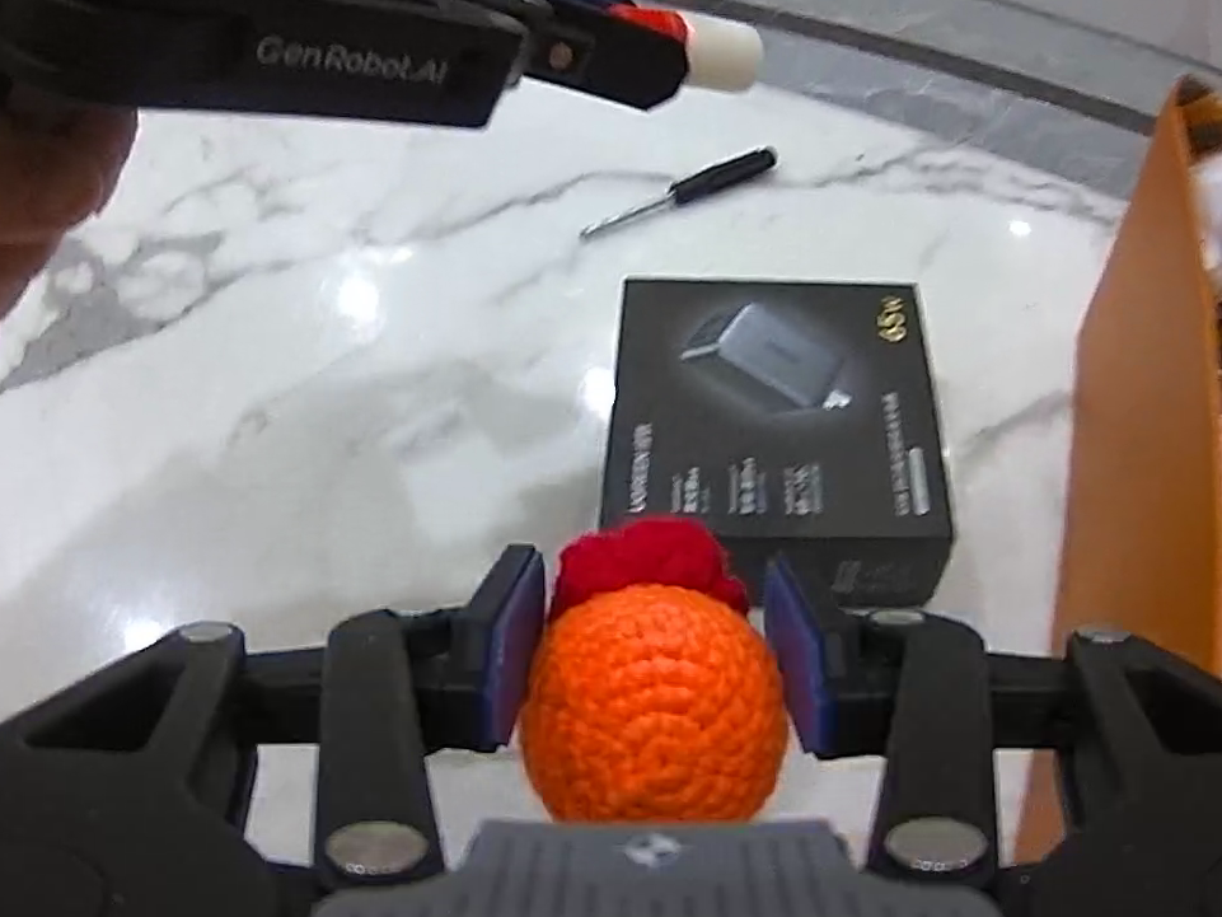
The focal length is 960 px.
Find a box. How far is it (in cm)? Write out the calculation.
Location: (771, 411)
Edges: (609, 436), (941, 448)
Apparent size = sqrt((941 - 609)**2 + (448 - 436)**2) = 332 px
Real size ~ 9.9 cm
Depth = focal length * real size / apparent size = 960 * 9.9 / 332 = 28.6 cm
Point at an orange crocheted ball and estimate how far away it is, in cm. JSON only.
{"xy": [650, 715], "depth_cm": 10.2}
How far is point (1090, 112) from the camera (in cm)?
114.2
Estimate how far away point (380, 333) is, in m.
0.374
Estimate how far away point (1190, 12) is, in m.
1.177
